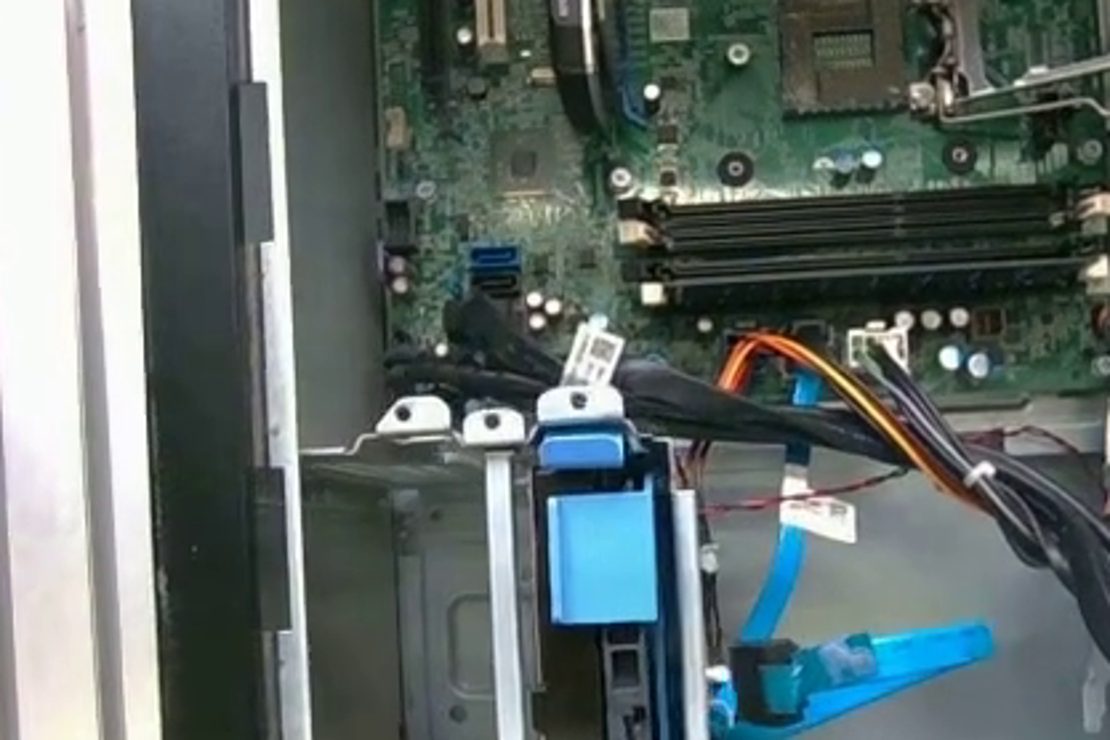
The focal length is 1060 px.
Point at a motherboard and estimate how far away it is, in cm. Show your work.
Pixel: (701, 102)
Opposite edges: (381, 131), (1108, 131)
Apparent size = 1108 - 381 = 727 px
Actual size ≈ 24.3 cm
Depth = focal length * actual size / apparent size = 1060 * 24.3 / 727 = 35.4 cm
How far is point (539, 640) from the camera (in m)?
0.22
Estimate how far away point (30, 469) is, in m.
0.38
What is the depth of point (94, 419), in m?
0.38
